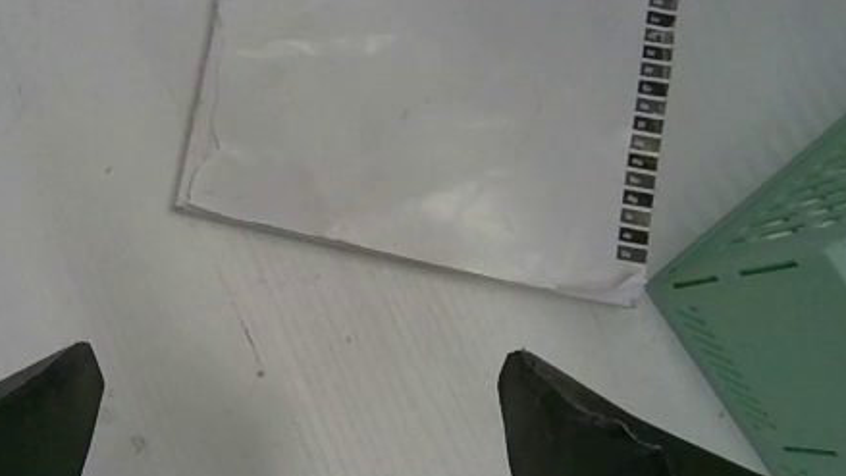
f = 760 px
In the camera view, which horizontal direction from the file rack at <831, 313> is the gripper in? left
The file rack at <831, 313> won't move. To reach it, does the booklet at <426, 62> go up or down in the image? down
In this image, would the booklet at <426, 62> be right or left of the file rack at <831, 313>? left
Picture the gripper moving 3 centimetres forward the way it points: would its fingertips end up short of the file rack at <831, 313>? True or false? true
